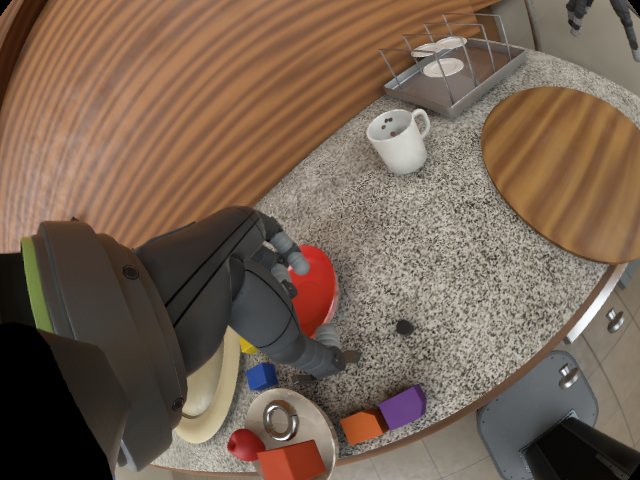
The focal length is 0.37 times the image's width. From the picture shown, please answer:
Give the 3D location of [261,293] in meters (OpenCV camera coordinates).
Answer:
(-0.019, 0.018, 0.075)

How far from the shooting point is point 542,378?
449mm

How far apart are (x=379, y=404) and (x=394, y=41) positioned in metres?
0.807

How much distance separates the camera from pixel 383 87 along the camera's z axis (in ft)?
1.779

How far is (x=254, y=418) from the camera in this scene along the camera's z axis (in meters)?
0.307

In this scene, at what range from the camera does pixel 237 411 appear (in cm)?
37.7

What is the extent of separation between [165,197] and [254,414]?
596mm

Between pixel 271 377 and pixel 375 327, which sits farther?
pixel 271 377

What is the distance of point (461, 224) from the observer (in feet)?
0.994

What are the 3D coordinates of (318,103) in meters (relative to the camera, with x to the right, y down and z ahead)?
(-0.004, -0.363, 0.554)

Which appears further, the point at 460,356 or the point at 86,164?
the point at 86,164

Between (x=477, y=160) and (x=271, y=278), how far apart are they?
0.404 meters

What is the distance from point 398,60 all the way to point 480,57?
0.249 metres

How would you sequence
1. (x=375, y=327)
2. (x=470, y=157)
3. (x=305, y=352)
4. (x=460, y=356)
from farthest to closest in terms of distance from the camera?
(x=470, y=157) → (x=375, y=327) → (x=460, y=356) → (x=305, y=352)

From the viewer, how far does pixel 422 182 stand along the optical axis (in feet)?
1.238

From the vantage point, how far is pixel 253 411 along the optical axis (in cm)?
30.9

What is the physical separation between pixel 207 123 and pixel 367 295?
1.757 feet

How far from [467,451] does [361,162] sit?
1.267m

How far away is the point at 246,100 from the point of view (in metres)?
0.490

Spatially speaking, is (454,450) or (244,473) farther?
(454,450)

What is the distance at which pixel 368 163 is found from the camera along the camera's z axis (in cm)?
48.2

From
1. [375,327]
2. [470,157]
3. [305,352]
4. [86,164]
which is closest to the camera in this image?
[305,352]

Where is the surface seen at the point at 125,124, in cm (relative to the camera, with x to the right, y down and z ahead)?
(-48.8, -29.0, 39.6)
